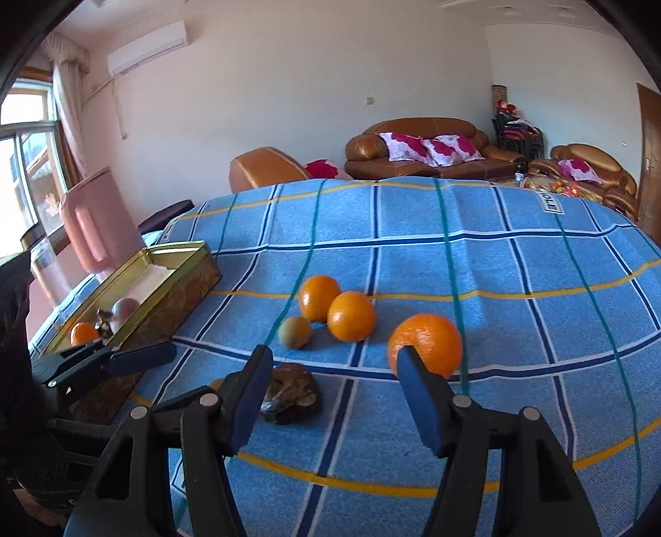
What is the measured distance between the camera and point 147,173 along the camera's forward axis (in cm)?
176.8

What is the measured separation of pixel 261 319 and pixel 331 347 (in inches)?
3.12

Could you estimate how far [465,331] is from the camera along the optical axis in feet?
0.575

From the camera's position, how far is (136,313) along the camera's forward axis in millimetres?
192

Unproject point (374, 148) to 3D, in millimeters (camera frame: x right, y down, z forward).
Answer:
(400, -1307, 2166)

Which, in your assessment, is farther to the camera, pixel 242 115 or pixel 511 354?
pixel 242 115

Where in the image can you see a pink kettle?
(99, 223)

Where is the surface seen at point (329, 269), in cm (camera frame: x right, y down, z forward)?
(-0.4, -1.7, 27.6)

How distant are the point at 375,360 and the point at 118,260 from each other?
487mm

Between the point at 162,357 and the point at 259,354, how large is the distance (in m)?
0.102

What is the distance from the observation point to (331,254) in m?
0.290

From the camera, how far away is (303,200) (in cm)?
33.2

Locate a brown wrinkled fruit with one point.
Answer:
(291, 393)

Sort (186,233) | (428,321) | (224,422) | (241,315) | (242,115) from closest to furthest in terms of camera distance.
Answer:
1. (224,422)
2. (428,321)
3. (241,315)
4. (186,233)
5. (242,115)

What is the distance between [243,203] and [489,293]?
0.360 meters

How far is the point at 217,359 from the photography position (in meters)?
0.199

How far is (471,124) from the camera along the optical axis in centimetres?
251.6

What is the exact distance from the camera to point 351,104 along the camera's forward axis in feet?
7.223

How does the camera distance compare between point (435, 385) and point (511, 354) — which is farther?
point (511, 354)

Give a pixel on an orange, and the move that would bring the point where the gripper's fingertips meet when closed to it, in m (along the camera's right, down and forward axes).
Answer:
[426, 345], offset (0.052, -0.001, 0.007)
